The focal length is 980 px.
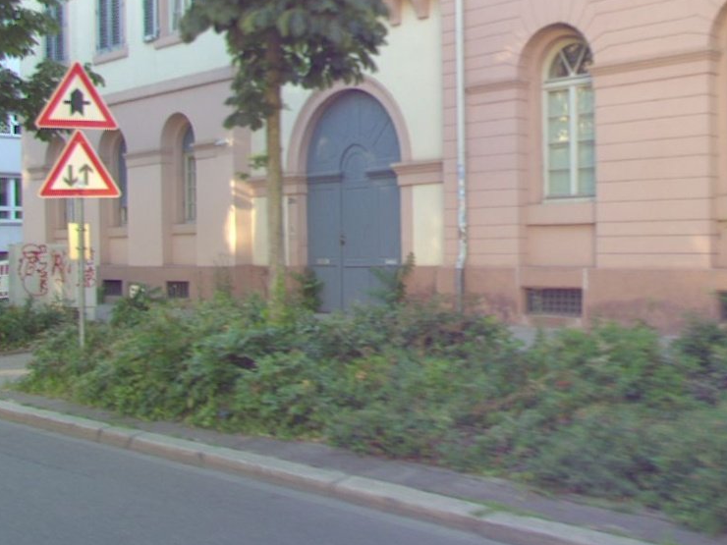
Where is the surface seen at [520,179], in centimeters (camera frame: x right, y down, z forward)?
(227, -130, 1392)

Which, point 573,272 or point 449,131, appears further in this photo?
point 449,131

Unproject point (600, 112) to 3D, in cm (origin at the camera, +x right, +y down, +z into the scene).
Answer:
(318, -208, 1278)

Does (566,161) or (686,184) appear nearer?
(686,184)

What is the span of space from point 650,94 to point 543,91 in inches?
84.7

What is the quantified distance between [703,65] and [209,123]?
10.7 meters

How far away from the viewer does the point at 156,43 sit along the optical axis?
21.0m

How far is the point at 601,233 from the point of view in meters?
12.8

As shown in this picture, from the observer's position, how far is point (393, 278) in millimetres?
16482

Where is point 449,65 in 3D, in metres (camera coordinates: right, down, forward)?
(1.33, -3.07, 14.79)

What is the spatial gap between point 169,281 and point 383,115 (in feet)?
21.1

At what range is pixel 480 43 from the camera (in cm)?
1434

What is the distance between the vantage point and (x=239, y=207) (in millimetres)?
19198

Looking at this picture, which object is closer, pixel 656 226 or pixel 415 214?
pixel 656 226

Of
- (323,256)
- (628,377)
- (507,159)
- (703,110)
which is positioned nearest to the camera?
(628,377)

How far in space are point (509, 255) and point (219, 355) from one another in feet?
21.4

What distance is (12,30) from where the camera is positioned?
16266 mm

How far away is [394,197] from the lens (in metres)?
16.7

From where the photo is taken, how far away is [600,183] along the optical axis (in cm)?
1279

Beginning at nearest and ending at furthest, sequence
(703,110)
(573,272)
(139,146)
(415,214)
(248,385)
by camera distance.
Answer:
(248,385) → (703,110) → (573,272) → (415,214) → (139,146)

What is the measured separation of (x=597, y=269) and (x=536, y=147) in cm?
207

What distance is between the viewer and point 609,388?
653 cm

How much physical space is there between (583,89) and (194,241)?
32.2 ft
